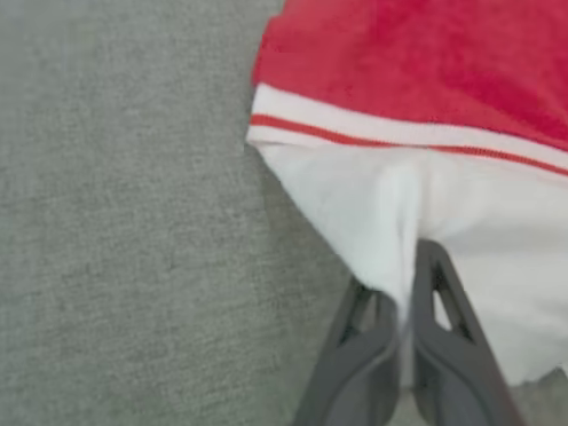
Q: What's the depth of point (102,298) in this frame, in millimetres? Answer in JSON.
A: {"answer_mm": 145}
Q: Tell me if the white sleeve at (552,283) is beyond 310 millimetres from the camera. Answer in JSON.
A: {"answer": false}
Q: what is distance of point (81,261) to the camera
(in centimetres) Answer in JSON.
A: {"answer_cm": 14.9}
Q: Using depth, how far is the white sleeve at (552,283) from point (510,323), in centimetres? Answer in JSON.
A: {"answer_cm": 1.5}
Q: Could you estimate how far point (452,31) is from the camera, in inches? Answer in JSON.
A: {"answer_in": 6.4}
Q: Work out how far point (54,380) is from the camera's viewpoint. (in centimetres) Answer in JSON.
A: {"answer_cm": 13.8}
